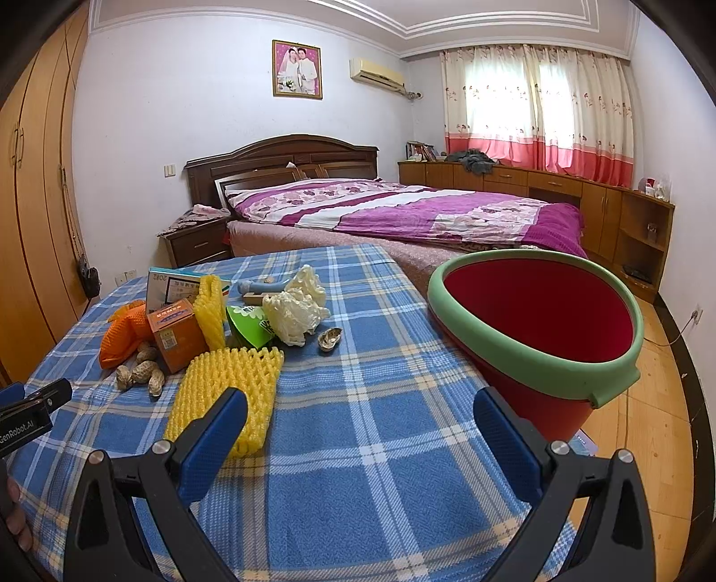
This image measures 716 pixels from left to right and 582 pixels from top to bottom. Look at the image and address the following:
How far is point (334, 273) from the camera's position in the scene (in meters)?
0.38

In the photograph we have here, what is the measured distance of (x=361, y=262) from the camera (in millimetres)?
412

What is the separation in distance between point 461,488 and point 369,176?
316.3 cm

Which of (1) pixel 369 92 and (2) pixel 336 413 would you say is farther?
(1) pixel 369 92

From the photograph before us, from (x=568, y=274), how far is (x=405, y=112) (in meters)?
3.88

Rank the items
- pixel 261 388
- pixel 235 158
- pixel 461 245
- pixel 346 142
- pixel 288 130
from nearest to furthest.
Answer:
pixel 261 388, pixel 461 245, pixel 235 158, pixel 288 130, pixel 346 142

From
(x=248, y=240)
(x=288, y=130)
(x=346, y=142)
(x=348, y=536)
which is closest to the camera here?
(x=348, y=536)

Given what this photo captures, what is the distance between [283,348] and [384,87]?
3.75 m

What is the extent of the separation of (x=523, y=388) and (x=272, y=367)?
0.567ft

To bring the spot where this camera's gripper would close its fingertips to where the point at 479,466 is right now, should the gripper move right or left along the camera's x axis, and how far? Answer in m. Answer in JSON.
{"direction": "right", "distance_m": 0.063}

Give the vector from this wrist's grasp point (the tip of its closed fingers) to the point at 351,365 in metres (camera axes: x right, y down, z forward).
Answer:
(-0.007, 0.005, 0.075)

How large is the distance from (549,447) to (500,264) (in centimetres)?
32.4

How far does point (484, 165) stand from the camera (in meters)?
2.51

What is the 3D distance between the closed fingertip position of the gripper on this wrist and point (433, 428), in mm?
57

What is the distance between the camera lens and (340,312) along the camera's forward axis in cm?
28.0

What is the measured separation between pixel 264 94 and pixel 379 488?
2.69m

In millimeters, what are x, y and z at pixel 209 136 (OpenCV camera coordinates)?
(-1162, -1359, 1582)

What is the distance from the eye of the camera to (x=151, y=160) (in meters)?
1.33

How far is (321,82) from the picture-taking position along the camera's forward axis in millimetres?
2053

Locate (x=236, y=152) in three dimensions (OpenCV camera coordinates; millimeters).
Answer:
(-972, -1262, 1765)

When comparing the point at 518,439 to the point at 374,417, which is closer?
the point at 518,439

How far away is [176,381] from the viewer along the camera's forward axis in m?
0.19

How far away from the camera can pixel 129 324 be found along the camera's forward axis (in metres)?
0.20

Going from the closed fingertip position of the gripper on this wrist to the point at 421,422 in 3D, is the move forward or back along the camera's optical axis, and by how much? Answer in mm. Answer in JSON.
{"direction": "forward", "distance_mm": 24}

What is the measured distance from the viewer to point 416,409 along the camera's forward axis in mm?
162

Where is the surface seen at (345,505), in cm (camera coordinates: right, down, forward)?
(-0.7, 9.4, 10.9)

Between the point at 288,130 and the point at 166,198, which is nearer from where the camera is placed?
the point at 166,198
